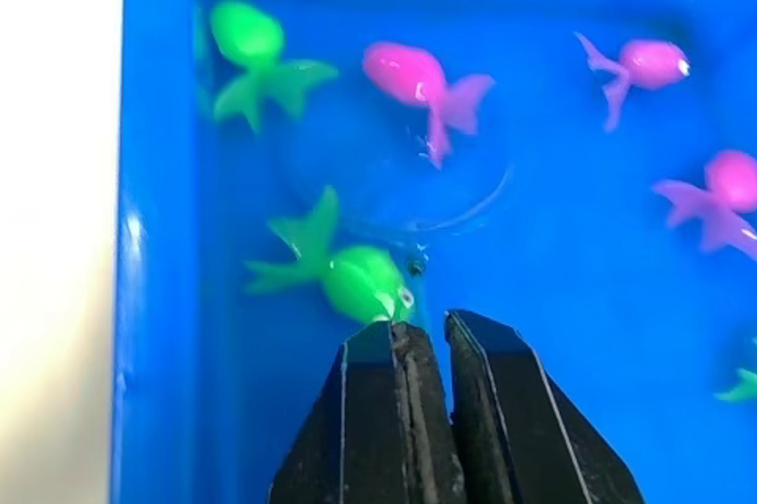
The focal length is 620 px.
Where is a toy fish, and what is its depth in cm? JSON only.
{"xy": [247, 33], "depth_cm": 15.4}
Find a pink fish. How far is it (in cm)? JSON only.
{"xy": [408, 73], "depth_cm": 16.4}
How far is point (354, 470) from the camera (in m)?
0.062
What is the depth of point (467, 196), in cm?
16.8
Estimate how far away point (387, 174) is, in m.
0.163
